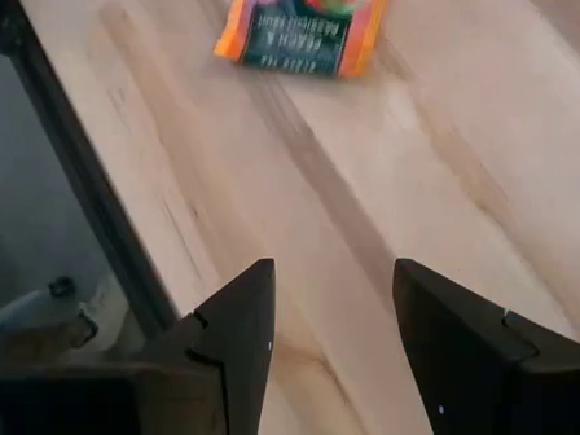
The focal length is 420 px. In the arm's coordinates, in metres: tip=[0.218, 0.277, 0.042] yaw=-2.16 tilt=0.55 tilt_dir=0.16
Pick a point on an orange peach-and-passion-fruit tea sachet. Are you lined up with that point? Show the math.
Orange peach-and-passion-fruit tea sachet: at (307, 12)
Going straight down, the gripper lands at: (383, 255)
Gap right in the image ≈ -0.029 m
Gap up in the image ≈ 0.096 m
Image right, in the arm's axes = (cos(yaw), sin(yaw)) = (cos(-2.16), sin(-2.16)) = (-0.556, -0.831)
Image up, in the arm's axes = (-sin(yaw), cos(yaw)) = (0.831, -0.556)
Move = gap right · image right + gap up · image up = -0.029 · (-0.556, -0.831) + 0.096 · (0.831, -0.556) = (0.096, -0.029) m
Goal = tip + move = (0.218, 0.277) + (0.096, -0.029) = (0.314, 0.248) m
Distance to move = √(0.096² + (-0.029)²) = 0.100 m
Lined up (within 0.02 m)? 0.100 ≥ 0.02, so no
